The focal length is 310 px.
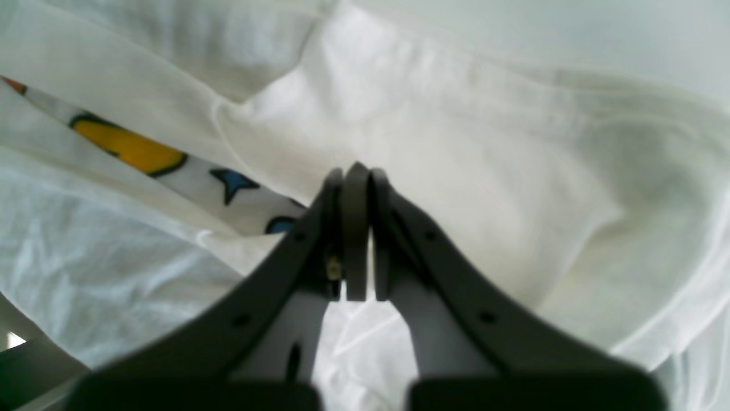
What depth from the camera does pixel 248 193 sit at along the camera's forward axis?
161 millimetres

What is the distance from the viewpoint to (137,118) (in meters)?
0.164

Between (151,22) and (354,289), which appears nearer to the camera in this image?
(354,289)

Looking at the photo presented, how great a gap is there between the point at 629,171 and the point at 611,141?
0.017 metres

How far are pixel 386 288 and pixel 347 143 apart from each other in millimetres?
82

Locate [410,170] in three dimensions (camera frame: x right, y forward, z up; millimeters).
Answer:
(22, 153, 17)

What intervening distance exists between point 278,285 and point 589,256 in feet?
0.483

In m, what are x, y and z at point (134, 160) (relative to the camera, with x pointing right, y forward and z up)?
(-0.123, 0.166, 0.025)

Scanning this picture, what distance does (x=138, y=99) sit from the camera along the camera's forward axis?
164 mm

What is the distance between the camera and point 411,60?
0.152 m

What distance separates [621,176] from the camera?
0.145 metres

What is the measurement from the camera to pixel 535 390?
0.039m

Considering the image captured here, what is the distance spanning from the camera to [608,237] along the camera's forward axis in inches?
5.73

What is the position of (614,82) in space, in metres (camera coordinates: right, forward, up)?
(0.117, 0.145, 0.058)

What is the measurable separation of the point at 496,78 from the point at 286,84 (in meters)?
0.102

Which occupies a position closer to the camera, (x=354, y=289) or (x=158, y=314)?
(x=354, y=289)

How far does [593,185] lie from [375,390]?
0.146 meters

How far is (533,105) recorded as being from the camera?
0.147 m

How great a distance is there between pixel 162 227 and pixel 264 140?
7.2cm

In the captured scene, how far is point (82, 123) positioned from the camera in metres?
0.167
